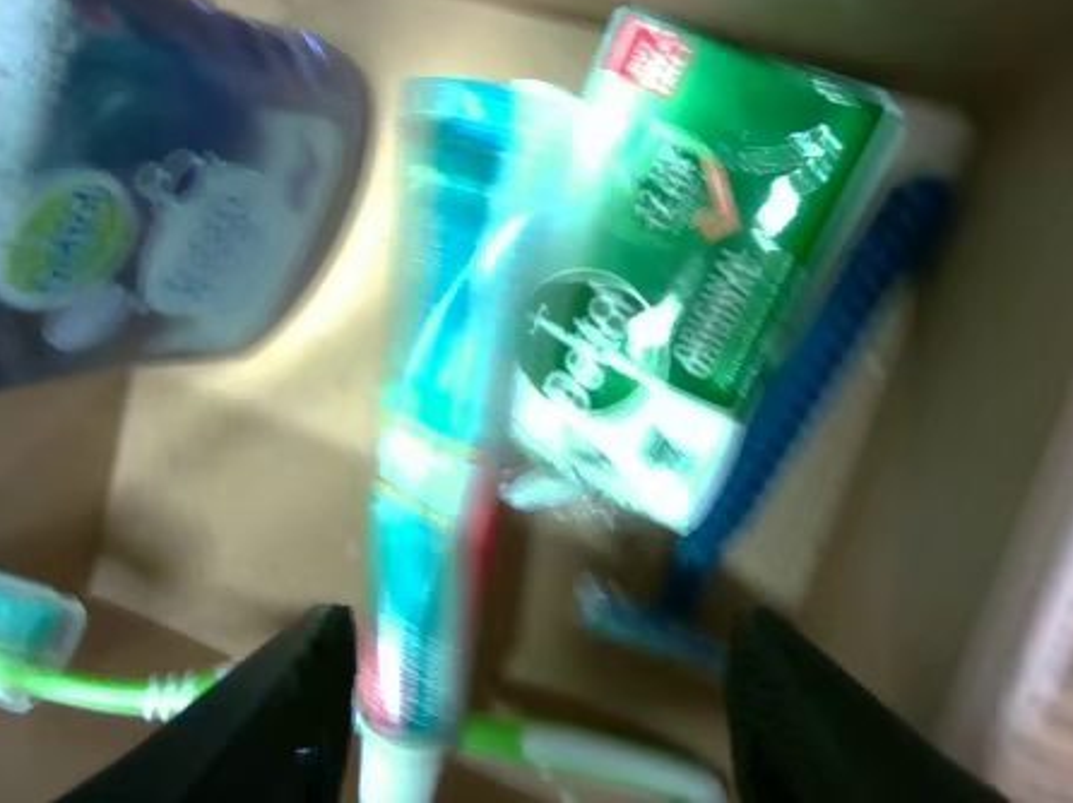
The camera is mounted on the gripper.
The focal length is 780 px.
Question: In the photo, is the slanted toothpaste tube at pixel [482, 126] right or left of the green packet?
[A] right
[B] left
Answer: B

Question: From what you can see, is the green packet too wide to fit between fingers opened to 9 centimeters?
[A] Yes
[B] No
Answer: B

